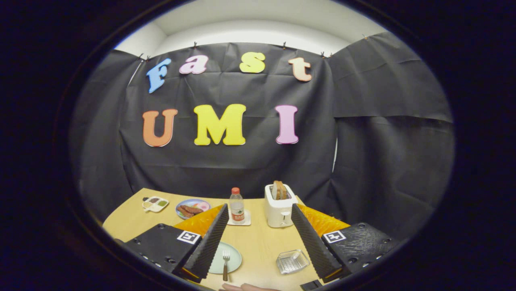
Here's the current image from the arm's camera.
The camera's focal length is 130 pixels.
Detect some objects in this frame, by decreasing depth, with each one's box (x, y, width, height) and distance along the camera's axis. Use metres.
1. orange letter: [288, 57, 24, 25], 0.892 m
2. yellow letter: [194, 104, 52, 41], 0.853 m
3. yellow letter: [239, 52, 26, 21], 0.847 m
4. bread slice: [271, 181, 10, 19], 0.542 m
5. plate with sausages: [176, 199, 35, 20], 0.521 m
6. plastic bottle: [229, 188, 16, 36], 0.488 m
7. white toaster: [264, 184, 34, 44], 0.459 m

